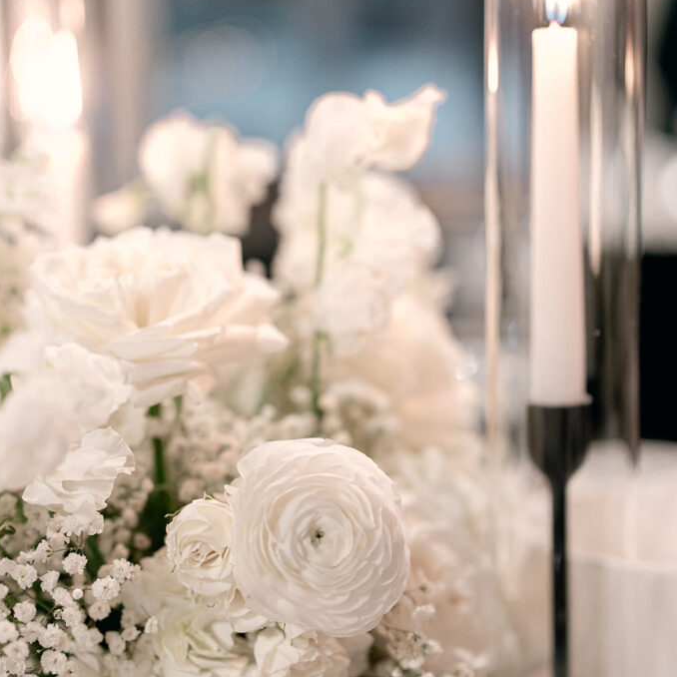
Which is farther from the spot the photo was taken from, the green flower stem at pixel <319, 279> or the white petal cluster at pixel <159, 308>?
The green flower stem is the farther one.
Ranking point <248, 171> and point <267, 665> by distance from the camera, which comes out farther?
It would be point <248, 171>.
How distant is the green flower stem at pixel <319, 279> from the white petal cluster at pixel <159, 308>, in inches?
Best guess: 5.5 in.
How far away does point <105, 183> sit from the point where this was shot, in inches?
37.4 in.
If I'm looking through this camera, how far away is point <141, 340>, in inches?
About 22.4 in from the camera.
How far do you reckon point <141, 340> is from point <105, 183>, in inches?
~15.5 in
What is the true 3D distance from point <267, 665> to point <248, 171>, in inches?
My estimate is 13.6 in.
